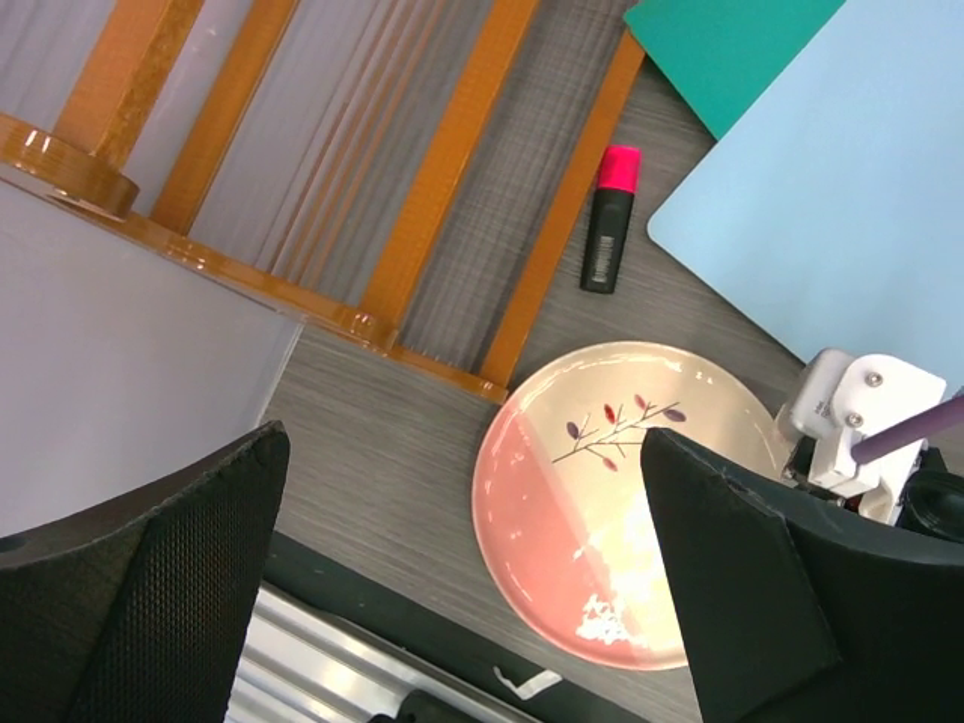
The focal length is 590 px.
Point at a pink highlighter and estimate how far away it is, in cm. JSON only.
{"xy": [607, 219], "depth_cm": 41.4}
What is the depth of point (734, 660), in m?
0.100
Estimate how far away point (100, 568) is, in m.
0.074
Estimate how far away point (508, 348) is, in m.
0.402
